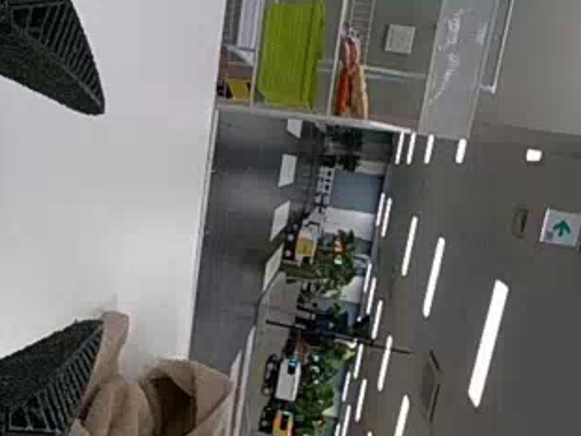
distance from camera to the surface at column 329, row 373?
Approx. 1144.2 cm.
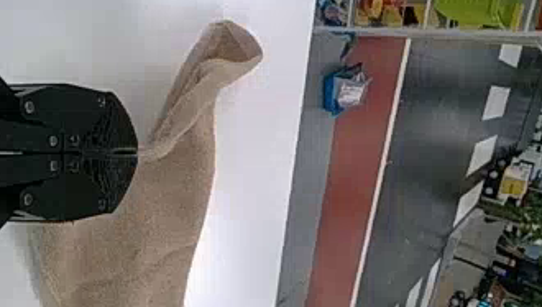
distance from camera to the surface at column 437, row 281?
Approx. 602.6 cm.
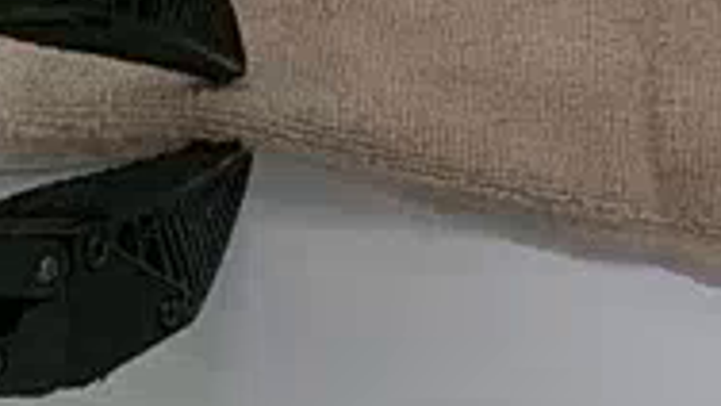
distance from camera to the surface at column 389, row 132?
Approx. 21.0 cm.
